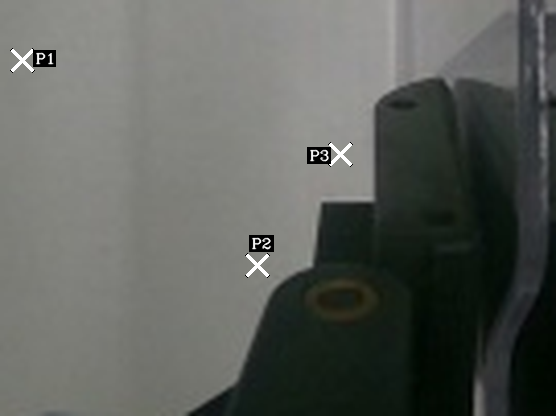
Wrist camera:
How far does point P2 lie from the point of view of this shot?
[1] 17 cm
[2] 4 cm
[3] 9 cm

1

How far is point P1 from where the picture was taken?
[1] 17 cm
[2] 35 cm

1

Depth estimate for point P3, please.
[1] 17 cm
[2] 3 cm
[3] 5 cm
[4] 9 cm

1

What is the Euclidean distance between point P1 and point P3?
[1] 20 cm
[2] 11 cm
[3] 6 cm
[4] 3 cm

3

